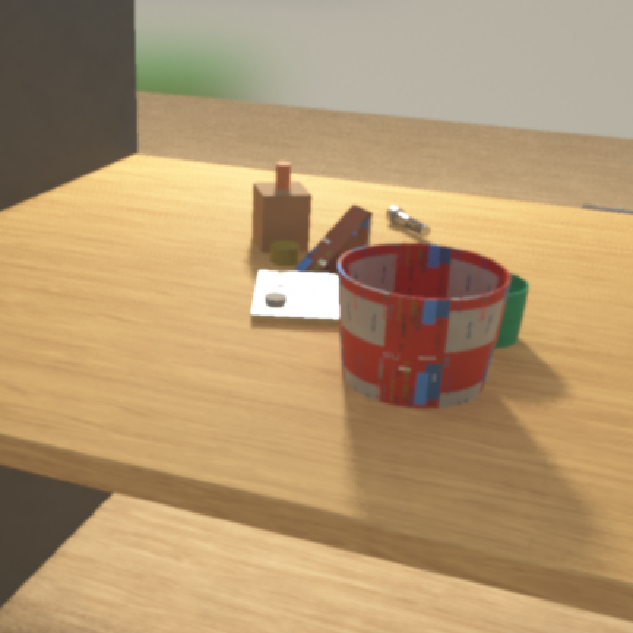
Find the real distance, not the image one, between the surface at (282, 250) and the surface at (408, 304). 391 mm
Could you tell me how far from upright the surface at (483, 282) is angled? 5 degrees
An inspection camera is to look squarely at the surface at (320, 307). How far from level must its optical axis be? 90 degrees
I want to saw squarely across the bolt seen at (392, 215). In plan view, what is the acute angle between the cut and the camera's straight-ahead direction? 63 degrees
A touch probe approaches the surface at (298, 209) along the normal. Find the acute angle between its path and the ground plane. 0 degrees
